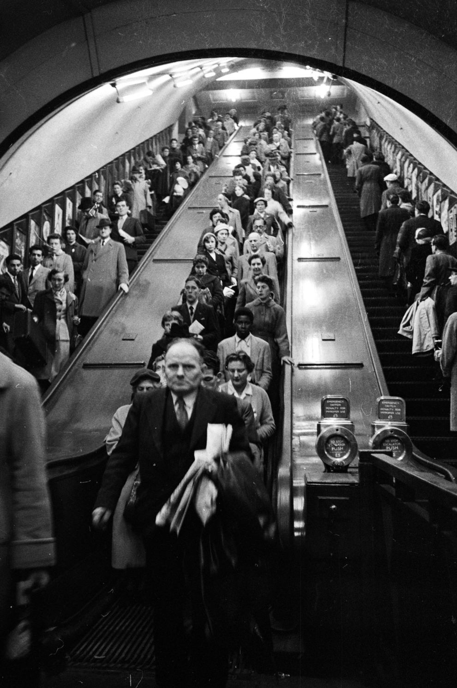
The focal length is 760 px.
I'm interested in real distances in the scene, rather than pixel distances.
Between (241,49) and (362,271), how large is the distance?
577 cm

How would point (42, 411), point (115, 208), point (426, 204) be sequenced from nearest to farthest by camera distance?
point (42, 411) → point (426, 204) → point (115, 208)

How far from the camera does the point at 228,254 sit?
35.0 ft

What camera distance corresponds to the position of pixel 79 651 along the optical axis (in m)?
4.55

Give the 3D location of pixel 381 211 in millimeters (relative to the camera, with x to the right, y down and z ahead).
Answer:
(2340, -2032, 11703)

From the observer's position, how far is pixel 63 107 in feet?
28.3

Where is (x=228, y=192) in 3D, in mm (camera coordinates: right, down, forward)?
(-4, -2820, 14211)

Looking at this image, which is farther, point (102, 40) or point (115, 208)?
point (115, 208)

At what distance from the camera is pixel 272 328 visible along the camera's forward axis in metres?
7.96

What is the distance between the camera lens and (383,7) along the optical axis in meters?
6.98

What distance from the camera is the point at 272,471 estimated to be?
620 centimetres

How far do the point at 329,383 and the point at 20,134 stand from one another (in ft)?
13.6

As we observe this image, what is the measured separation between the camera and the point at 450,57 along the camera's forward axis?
689cm

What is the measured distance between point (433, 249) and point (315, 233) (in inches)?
176

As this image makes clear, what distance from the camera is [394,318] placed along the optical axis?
33.3 ft

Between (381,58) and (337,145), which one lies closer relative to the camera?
(381,58)

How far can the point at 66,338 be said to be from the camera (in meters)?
9.03

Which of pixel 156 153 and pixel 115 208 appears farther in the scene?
pixel 156 153

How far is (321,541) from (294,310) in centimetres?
532

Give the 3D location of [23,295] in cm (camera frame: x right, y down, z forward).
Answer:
(-255, -60, 951)

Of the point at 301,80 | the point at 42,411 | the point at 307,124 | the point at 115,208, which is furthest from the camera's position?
the point at 301,80

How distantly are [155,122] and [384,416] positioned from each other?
68.1 ft

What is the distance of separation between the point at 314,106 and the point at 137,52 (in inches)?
980
